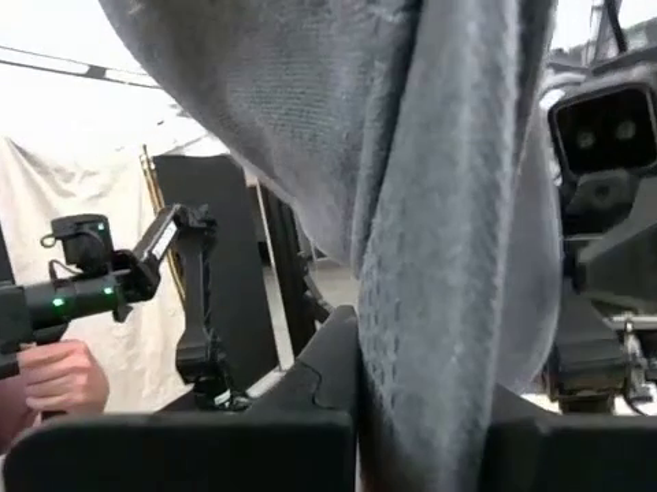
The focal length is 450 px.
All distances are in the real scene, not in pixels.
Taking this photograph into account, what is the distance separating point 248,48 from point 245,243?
3.20 metres

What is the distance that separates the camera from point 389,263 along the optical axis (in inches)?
2.77

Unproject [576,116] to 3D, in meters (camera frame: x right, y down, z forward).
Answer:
(0.131, -0.068, 0.234)

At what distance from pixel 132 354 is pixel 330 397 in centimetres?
240.7

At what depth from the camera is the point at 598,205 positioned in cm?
22.8

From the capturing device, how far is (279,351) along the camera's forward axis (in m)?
3.51

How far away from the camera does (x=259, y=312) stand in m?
3.28

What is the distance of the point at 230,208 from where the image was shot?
122.49 inches

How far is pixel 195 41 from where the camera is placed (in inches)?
3.76

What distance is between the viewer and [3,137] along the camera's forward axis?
179.8 centimetres

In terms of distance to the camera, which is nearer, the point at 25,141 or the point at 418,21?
the point at 418,21

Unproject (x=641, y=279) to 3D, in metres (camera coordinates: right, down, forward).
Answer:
(0.119, 0.013, 0.169)

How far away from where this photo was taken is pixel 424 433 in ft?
0.20

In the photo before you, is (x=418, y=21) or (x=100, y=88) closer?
(x=418, y=21)

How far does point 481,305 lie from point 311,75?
0.05 m

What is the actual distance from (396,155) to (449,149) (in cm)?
1.0

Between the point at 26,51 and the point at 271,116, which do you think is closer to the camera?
the point at 271,116

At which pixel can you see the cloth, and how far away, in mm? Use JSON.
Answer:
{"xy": [429, 205], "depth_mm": 64}
